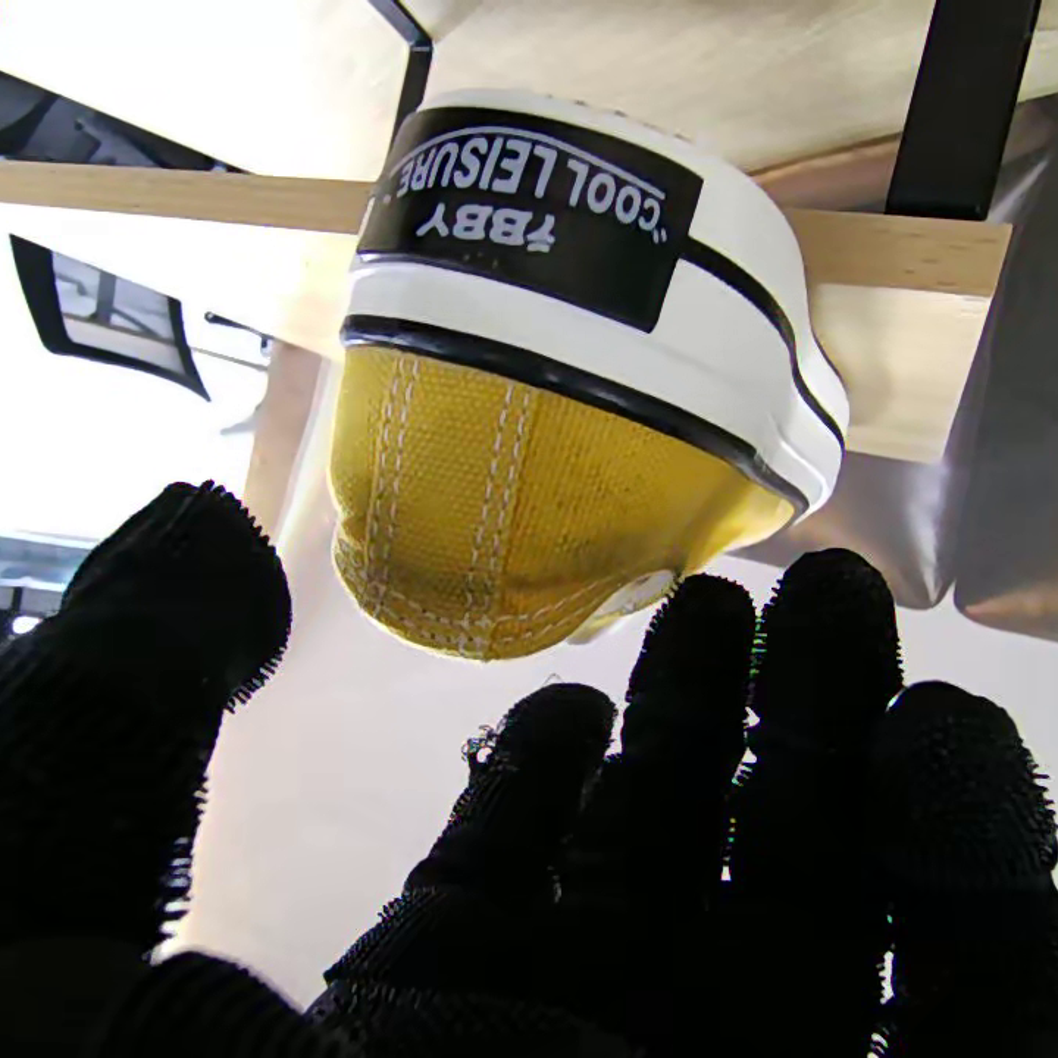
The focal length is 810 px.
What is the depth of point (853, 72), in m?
0.354
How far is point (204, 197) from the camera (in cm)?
20.5
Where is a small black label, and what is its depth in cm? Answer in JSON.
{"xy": [516, 200], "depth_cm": 9.4}
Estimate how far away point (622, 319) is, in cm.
9.5
